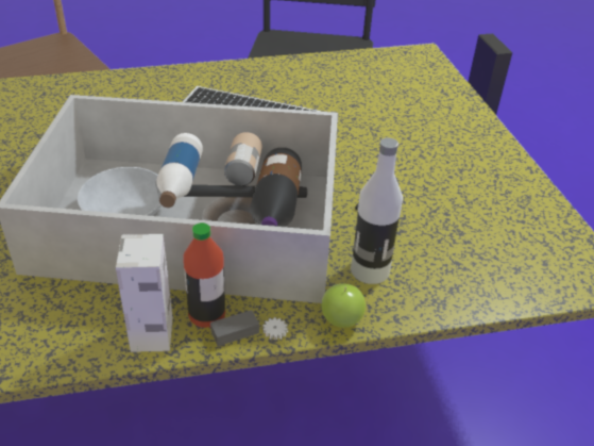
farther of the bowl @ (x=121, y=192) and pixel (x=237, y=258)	bowl @ (x=121, y=192)
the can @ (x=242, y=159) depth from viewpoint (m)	1.4
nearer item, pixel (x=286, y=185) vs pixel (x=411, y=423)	pixel (x=286, y=185)
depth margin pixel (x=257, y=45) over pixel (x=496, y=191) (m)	0.9
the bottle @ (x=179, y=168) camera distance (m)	1.3
